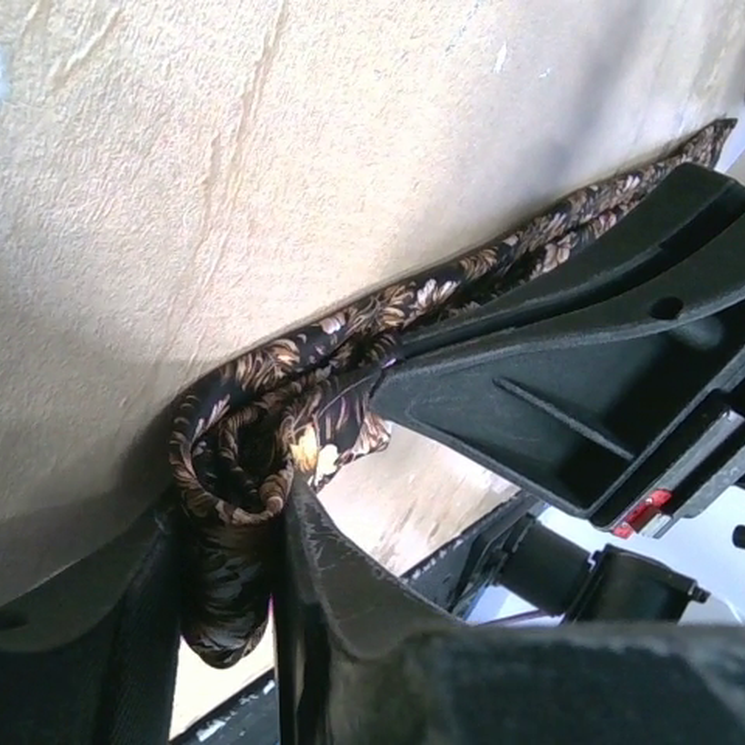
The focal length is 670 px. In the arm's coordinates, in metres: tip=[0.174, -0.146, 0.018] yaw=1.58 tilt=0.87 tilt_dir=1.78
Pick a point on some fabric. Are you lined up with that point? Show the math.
Fabric: pixel (278, 426)
Where the gripper would land, going straight down: (200, 463)
Gap right in the picture ≈ 0.012 m
Gap up in the picture ≈ 0.012 m
Picture right, in the arm's axes = (cos(yaw), sin(yaw)) = (cos(1.58), sin(1.58)) = (-0.009, 1.000)
Picture up, in the arm's axes = (-sin(yaw), cos(yaw)) = (-1.000, -0.009)
Move = gap right × picture right + gap up × picture up = 0.012 × (-0.009, 1.000) + 0.012 × (-1.000, -0.009) = (-0.012, 0.012) m
New position = tip + move = (0.174, -0.146) + (-0.012, 0.012) = (0.162, -0.134) m
Length of the move = √((-0.012)² + 0.012²) = 0.017 m
Lined up (within 0.02 m)? 0.017 < 0.02, so yes
